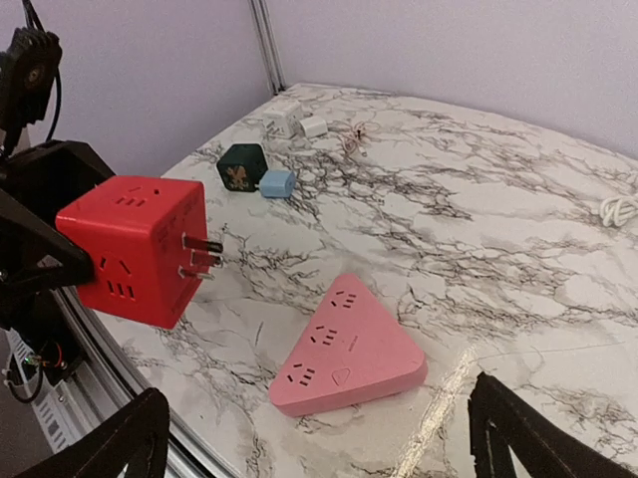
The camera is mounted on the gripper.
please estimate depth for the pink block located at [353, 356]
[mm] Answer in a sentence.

The camera sees the pink block located at [353, 356] at a depth of 274 mm.

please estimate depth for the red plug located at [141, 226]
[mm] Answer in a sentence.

The camera sees the red plug located at [141, 226] at a depth of 131 mm.

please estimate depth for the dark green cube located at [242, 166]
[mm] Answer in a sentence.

The camera sees the dark green cube located at [242, 166] at a depth of 494 mm.

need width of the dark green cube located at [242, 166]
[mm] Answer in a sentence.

From the image, the width of the dark green cube located at [242, 166] is estimated at 79 mm.

